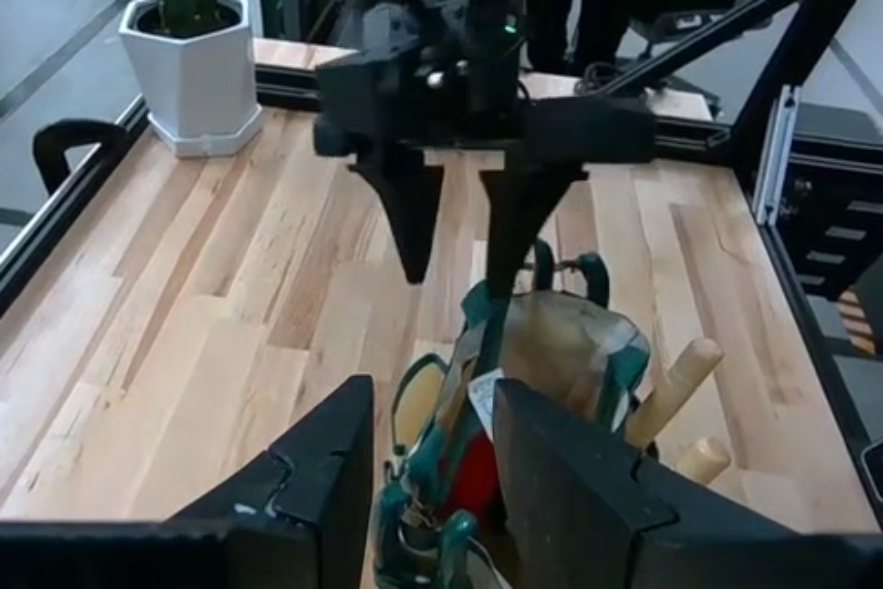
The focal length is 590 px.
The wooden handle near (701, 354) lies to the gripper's right.
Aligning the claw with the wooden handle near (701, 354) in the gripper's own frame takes 15 cm to the right and 7 cm down.
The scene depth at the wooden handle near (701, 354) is 29 cm.
